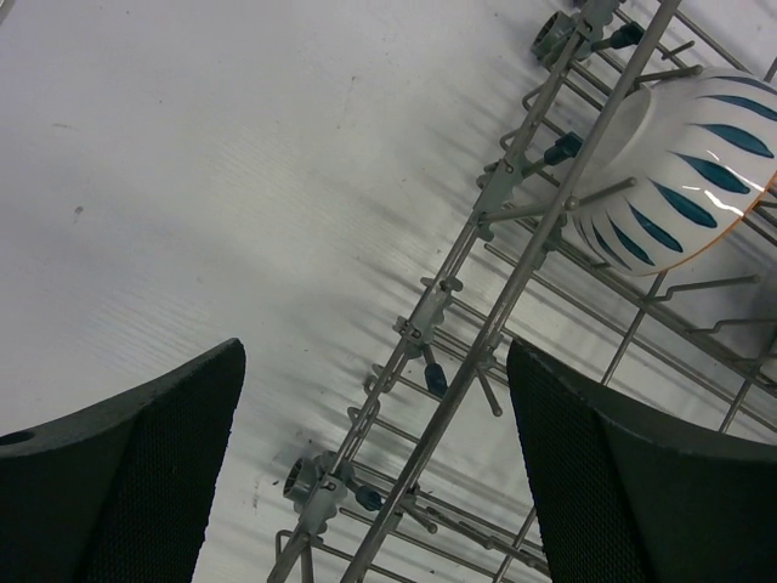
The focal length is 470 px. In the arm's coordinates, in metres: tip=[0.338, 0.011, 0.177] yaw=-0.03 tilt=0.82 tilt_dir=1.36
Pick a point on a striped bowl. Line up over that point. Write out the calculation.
Striped bowl: at (686, 148)
Spot straight below the gripper: (331, 323)
Gap right in the image ≈ 0.143 m
Gap up in the image ≈ 0.086 m
Image right, in the arm's axes = (cos(yaw), sin(yaw)) = (cos(-0.03), sin(-0.03)) = (1.000, -0.030)
Image up, in the arm's axes = (-sin(yaw), cos(yaw)) = (0.030, 1.000)
Move = gap right × image right + gap up × image up = 0.143 × (1.000, -0.030) + 0.086 × (0.030, 1.000) = (0.146, 0.082) m
New position = tip + move = (0.338, 0.011) + (0.146, 0.082) = (0.484, 0.093) m
Distance to move = √(0.146² + 0.082²) = 0.167 m
Lined up already (within 0.02 m)? 0.167 ≥ 0.02, so no
